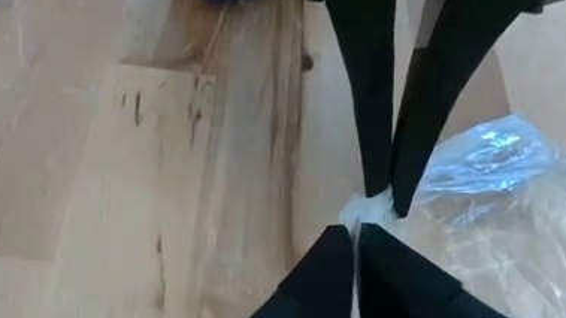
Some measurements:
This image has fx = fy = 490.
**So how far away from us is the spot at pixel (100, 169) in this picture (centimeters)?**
About 17.7 cm.

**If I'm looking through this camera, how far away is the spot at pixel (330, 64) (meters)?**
Its depth is about 0.215 m.

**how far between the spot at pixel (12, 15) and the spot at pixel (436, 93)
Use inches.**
My estimate is 6.9 in.

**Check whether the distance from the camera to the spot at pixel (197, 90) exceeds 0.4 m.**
No.

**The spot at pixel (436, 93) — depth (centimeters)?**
13.6 cm from the camera.

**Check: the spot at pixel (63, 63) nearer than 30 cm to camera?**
Yes.

